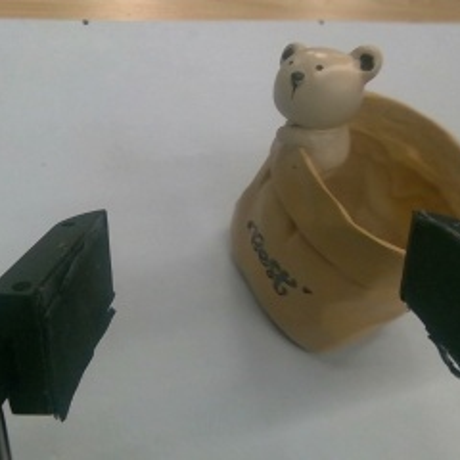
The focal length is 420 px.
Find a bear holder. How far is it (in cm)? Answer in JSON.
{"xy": [345, 240], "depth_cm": 12.3}
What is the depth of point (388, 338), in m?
0.19
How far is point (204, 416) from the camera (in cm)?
15.3
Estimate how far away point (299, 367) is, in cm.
17.1
